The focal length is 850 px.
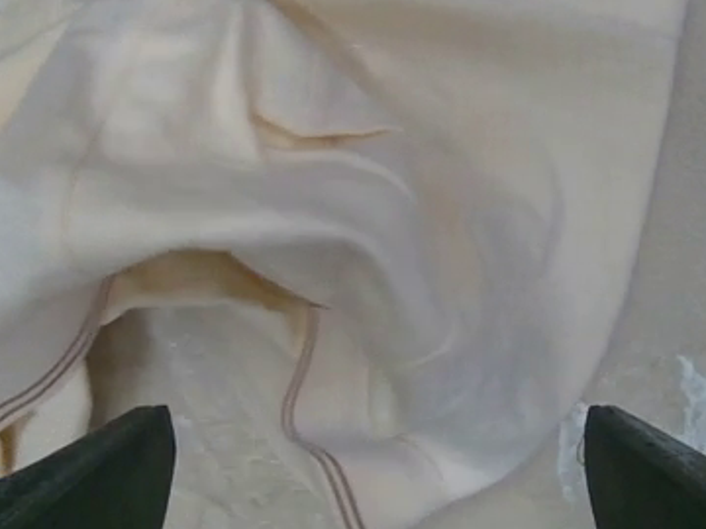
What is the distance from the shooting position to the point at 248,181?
0.20m

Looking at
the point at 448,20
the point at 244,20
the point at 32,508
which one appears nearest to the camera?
the point at 32,508

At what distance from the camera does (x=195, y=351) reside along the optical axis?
0.907ft

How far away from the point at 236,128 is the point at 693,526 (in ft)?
0.48

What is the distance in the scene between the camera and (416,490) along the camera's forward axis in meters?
0.28

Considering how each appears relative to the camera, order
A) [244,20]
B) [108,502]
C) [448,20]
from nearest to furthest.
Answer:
[108,502]
[244,20]
[448,20]

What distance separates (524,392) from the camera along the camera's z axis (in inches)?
10.58

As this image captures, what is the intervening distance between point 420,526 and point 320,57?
0.15 metres

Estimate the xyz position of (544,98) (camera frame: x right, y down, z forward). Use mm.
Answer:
(58, -51, 254)

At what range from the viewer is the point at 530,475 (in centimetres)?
27.3

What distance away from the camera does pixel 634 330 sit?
0.862ft

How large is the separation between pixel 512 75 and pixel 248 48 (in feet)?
0.27

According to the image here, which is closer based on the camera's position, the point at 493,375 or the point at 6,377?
the point at 6,377

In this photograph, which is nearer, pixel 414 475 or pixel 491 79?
pixel 491 79

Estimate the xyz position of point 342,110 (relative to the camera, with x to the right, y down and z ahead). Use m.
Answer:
(-0.003, -0.042, 0.230)

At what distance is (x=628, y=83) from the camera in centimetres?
25.1

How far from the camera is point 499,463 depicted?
273mm

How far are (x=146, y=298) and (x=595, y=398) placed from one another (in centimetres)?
14.0

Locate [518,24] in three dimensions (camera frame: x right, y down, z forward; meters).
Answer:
(0.050, -0.073, 0.252)

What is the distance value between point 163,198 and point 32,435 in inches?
4.57

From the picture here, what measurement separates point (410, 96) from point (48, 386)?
13.6cm

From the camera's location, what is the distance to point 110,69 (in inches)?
8.38

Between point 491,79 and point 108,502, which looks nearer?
point 108,502
